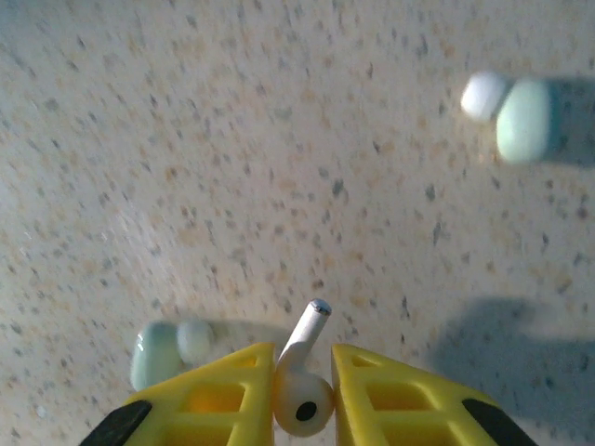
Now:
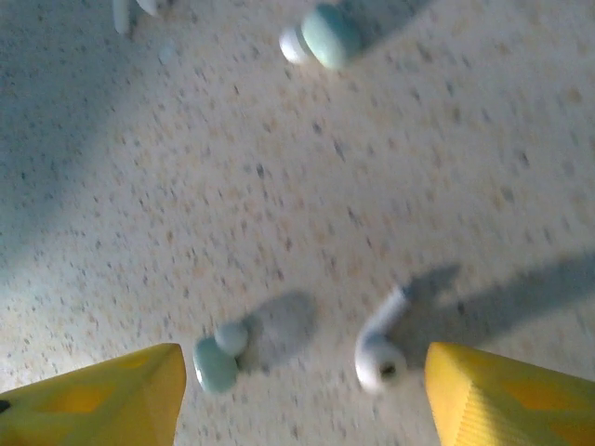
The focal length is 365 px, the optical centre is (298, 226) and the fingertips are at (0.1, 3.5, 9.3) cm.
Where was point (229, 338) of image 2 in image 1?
[194, 341]
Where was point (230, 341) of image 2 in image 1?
[193, 344]
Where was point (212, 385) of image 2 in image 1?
[148, 375]
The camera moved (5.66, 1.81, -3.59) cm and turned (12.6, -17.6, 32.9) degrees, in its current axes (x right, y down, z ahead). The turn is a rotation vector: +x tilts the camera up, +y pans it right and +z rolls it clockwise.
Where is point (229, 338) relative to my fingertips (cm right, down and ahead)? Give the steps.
Match in image 1: (194, 341)
Lens distortion: small
With the camera's turn undone = (194, 341) rotated by (-12.6, 17.6, -32.9) degrees = (409, 442)
Parallax in x = 409 - 229 = 180 px
Pixels from centre = 409 - 298 = 111 px
Depth = (focal length × move right - pixels from centre × move ahead) / parallax = (365 × 5.66 - 111 × (-3.59)) / 180 = (2065.9 - (-398.49)) / 180 = 2464.39 / 180 = 13.7 cm
Right of the camera = (x - centre x) × depth / focal length = (229 - 298) × 13.7 / 365 = -2.6 cm
Down from the camera = (y - centre y) × depth / focal length = (338 - 226) × 13.7 / 365 = 4.2 cm
From the fingertips = (right, down, depth) - fingertips = (-2.6, 4.2, 13.7) - (0.1, 3.5, 9.3) = (-2.7, 0.7, 4.4) cm
Is that point where the fingertips would close? no
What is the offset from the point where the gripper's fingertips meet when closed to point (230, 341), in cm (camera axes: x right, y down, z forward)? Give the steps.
Match in image 1: (193, 344)
Lens distortion: small
With the camera's turn undone = (193, 344) rotated by (-12.6, 17.6, -32.9) degrees = (410, 446)
Parallax in x = 410 - 230 = 180 px
Pixels from centre = 410 - 298 = 112 px
Depth = (focal length × move right - pixels from centre × move ahead) / parallax = (365 × 5.66 - 112 × (-3.59)) / 180 = (2065.9 - (-402.08)) / 180 = 2467.98 / 180 = 13.7 cm
Right of the camera = (x - centre x) × depth / focal length = (230 - 298) × 13.7 / 365 = -2.6 cm
Down from the camera = (y - centre y) × depth / focal length = (341 - 226) × 13.7 / 365 = 4.3 cm
From the fingertips = (right, down, depth) - fingertips = (-2.6, 4.3, 13.7) - (0.1, 3.5, 9.3) = (-2.7, 0.8, 4.4) cm
Is that point where the fingertips would close? no
